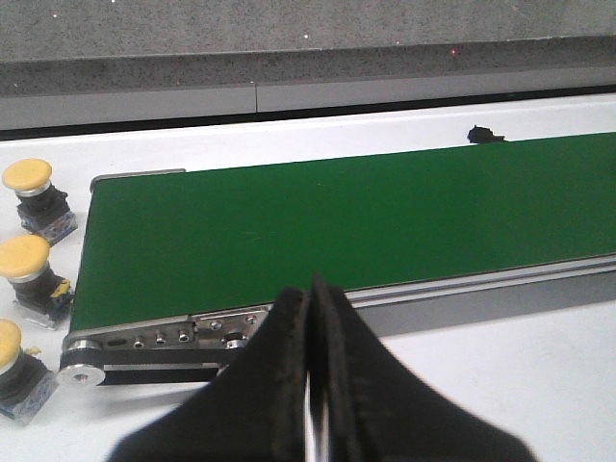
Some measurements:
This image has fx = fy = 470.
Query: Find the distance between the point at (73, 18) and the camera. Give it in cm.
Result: About 56.3 centimeters.
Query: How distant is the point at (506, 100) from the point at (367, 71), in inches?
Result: About 8.8 inches.
